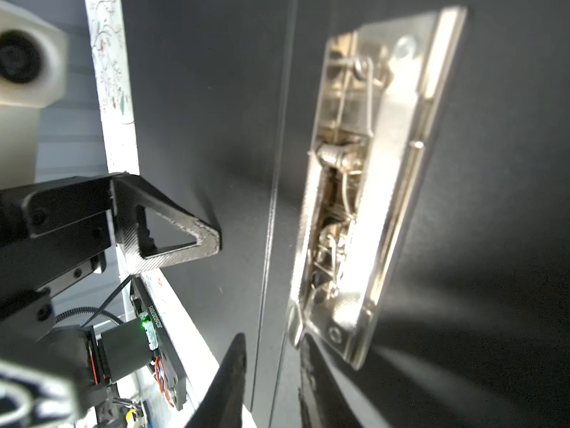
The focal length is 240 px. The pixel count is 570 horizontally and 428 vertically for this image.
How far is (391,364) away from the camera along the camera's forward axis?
0.269 ft

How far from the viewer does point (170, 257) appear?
16.2 centimetres

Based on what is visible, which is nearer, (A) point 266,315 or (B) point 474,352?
(B) point 474,352

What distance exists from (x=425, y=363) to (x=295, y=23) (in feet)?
0.352

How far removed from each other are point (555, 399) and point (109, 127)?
1.625 ft

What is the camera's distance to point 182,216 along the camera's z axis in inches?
5.97

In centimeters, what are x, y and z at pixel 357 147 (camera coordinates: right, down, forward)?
(2.2, -1.9, 7.5)

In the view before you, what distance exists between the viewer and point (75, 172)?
1.494ft

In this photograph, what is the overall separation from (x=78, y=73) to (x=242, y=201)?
49.8cm

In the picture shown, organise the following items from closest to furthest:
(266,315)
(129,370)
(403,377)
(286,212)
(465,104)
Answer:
1. (465,104)
2. (403,377)
3. (286,212)
4. (266,315)
5. (129,370)

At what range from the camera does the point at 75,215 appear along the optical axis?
130mm

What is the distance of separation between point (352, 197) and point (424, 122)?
0.028 m

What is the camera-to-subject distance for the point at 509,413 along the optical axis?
0.202 feet

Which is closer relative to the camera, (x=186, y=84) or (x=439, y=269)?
(x=439, y=269)

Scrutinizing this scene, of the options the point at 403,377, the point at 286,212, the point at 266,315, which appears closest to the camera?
the point at 403,377

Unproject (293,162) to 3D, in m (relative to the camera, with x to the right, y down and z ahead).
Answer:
(0.003, -0.019, 0.095)

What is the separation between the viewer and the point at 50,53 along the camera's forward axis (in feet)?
0.308

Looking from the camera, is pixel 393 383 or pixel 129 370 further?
pixel 129 370

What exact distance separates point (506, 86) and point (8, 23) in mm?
151

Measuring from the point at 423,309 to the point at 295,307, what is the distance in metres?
0.051

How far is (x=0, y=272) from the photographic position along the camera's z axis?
0.103m

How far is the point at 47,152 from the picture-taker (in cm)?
41.9

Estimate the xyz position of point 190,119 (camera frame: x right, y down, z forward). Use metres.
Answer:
(-0.061, -0.056, 0.151)
